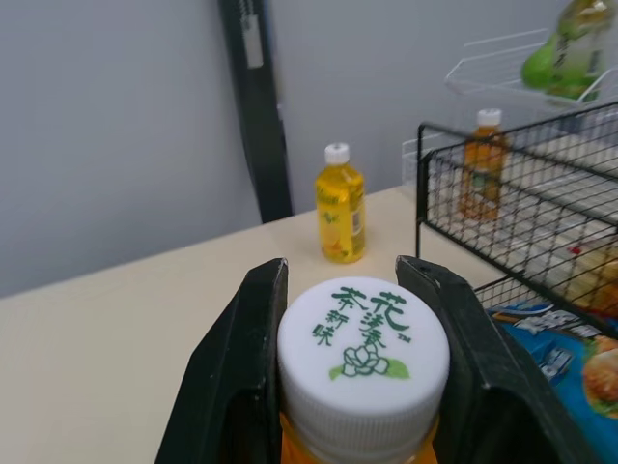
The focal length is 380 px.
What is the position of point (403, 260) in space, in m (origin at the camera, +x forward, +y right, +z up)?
(0.093, 0.023, -0.007)

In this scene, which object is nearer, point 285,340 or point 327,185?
point 285,340

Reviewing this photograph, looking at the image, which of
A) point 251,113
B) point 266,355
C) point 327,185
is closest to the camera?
point 266,355

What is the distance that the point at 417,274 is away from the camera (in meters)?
0.085

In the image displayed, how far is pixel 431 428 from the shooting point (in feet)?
0.215

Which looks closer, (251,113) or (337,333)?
(337,333)

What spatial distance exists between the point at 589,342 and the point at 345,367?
0.271m

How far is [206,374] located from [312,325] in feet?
0.066

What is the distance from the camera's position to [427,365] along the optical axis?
0.062 m

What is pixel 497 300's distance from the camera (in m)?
0.370

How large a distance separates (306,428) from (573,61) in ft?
1.944

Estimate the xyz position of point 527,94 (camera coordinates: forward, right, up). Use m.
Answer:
(0.558, 0.324, 0.207)

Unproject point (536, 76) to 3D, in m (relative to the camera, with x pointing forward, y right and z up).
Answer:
(0.541, 0.327, 0.226)

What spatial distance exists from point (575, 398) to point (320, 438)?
0.247m

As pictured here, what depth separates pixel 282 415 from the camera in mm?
69

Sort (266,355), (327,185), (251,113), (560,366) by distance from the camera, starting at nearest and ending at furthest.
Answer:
1. (266,355)
2. (560,366)
3. (327,185)
4. (251,113)

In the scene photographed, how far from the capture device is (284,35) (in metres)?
0.671

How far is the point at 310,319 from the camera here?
0.231 feet

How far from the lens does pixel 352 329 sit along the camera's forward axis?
0.224 feet

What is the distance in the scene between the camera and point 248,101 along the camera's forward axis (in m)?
0.676

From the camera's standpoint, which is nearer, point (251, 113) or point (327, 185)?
point (327, 185)

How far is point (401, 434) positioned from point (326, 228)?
449 mm

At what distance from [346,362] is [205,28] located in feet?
2.256
